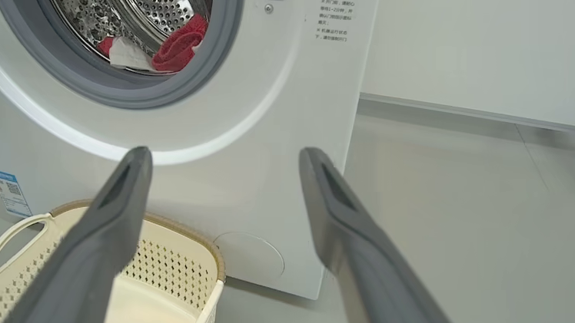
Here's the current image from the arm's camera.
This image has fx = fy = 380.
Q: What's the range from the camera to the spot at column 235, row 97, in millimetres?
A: roughly 402 mm
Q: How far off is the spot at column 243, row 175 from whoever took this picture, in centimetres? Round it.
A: roughly 44 cm
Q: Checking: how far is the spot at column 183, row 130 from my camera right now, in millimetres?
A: roughly 440 mm
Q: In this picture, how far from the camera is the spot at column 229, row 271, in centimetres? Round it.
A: roughly 56 cm
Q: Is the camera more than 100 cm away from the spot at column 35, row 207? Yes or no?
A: no
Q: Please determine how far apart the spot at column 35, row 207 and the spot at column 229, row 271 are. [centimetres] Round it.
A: roughly 34 cm
